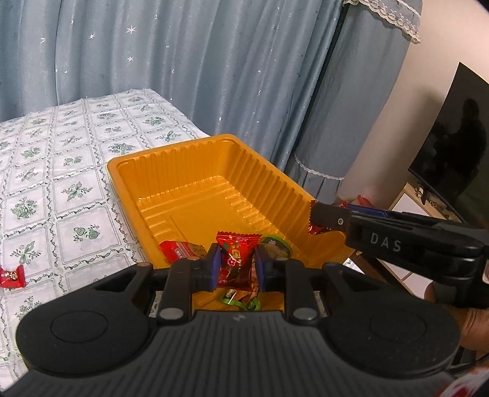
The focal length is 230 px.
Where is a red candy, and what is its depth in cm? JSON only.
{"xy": [237, 260], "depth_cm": 14.5}
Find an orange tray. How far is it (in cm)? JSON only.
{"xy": [195, 170], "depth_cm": 36.0}
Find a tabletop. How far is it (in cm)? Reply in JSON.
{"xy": [61, 170], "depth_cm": 31.0}
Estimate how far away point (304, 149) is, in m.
1.264
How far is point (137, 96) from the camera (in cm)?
60.9
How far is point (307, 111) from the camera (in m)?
1.232
